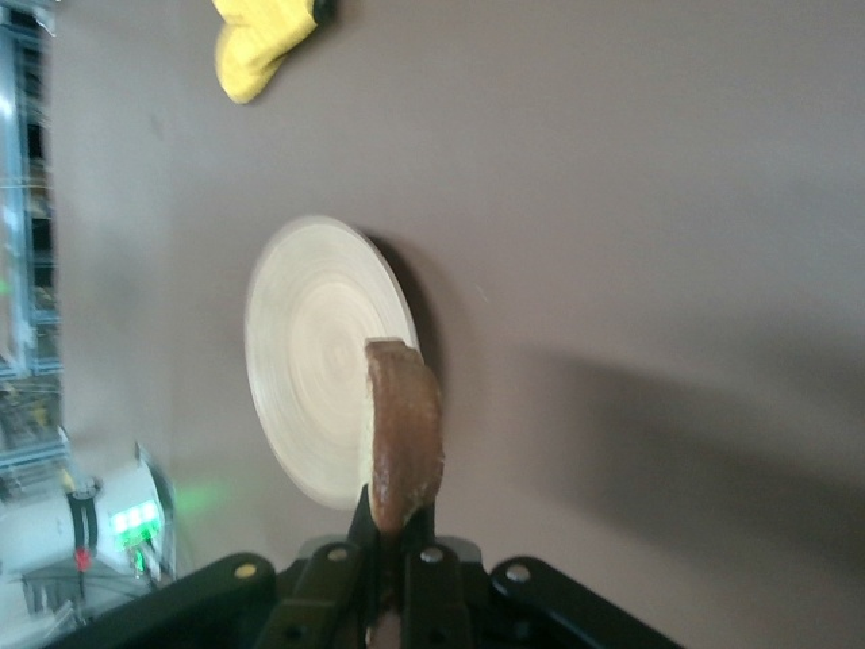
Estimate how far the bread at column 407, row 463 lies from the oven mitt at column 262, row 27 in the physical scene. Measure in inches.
25.2 in
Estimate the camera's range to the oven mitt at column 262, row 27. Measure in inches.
23.7 in
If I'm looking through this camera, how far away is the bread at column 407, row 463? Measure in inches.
4.9 in
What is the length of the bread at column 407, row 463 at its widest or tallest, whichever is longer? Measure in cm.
4.9 cm
